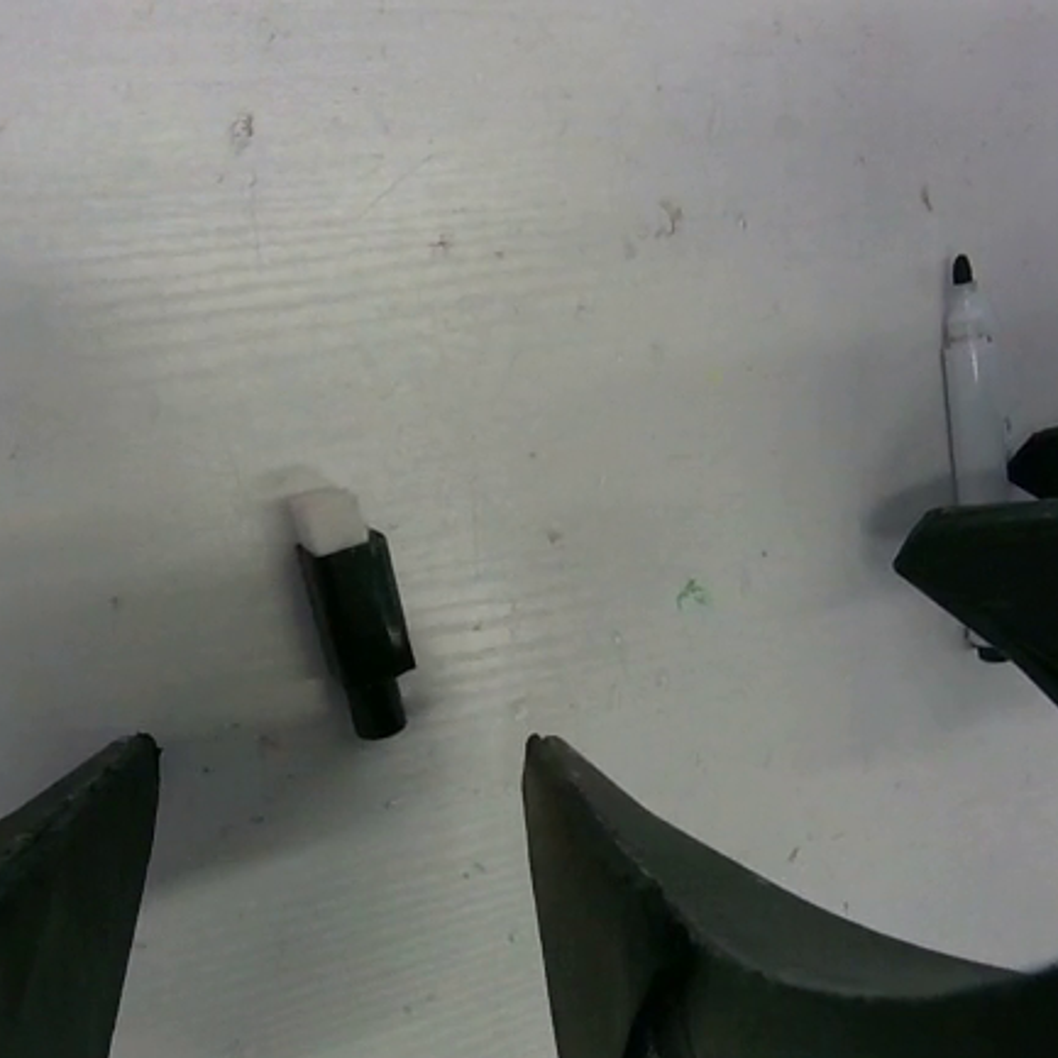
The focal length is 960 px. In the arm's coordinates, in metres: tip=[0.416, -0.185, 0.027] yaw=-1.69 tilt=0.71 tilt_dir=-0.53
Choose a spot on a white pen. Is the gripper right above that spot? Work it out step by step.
White pen: at (973, 365)
Spot straight below the gripper: (328, 720)
Gap right in the image ≈ 0.138 m
Gap up in the image ≈ 0.062 m
Image right, in the arm's axes = (cos(yaw), sin(yaw)) = (cos(-1.69), sin(-1.69)) = (-0.119, -0.993)
Image up, in the arm's axes = (-sin(yaw), cos(yaw)) = (0.993, -0.119)
Move = gap right × image right + gap up × image up = 0.138 × (-0.119, -0.993) + 0.062 × (0.993, -0.119) = (0.045, -0.144) m
Target = tip + move = (0.416, -0.185) + (0.045, -0.144) = (0.461, -0.329) m
Distance to move = √(0.045² + (-0.144)²) = 0.151 m
Lined up (within 0.02 m)? 0.151 ≥ 0.02, so no
